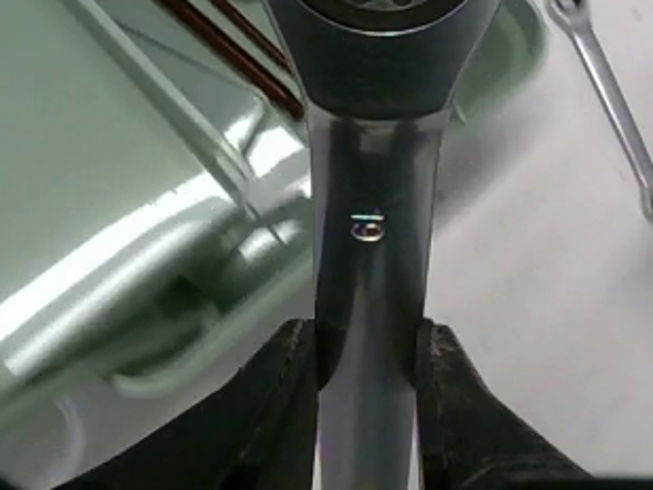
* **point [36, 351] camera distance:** 10.2 inches
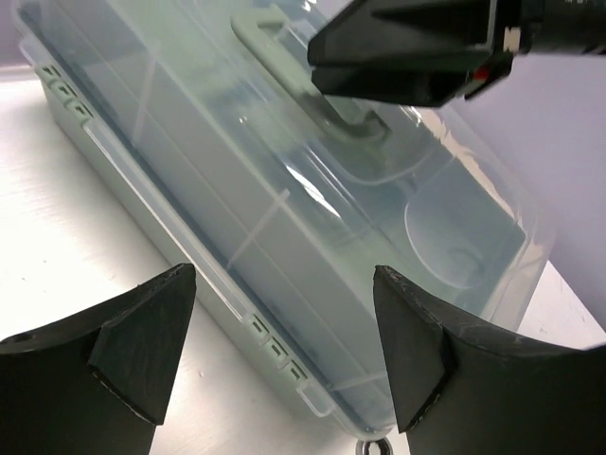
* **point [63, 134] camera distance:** 14.5 inches
